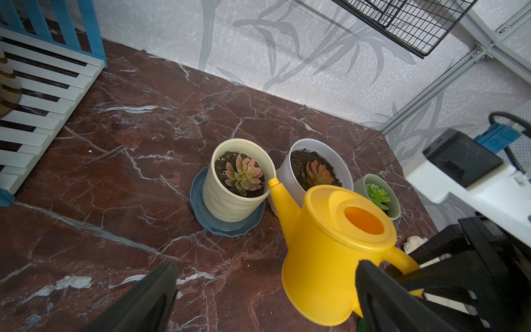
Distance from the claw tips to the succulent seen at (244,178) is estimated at 19.6 cm.
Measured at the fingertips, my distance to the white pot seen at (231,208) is 18.5 cm.
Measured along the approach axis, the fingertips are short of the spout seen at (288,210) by 13.2 cm.
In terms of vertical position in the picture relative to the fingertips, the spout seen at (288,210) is further up.
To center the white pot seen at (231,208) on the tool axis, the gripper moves 4.8 cm left and 8.8 cm down.
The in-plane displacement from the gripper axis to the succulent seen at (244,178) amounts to 3.1 cm left and 5.8 cm down.
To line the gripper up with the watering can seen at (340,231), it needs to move 6.9 cm right.
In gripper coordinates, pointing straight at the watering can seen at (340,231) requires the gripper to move down.
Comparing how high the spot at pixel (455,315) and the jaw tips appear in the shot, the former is lower.
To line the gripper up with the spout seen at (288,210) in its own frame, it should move 3.2 cm right and 7.3 cm down.
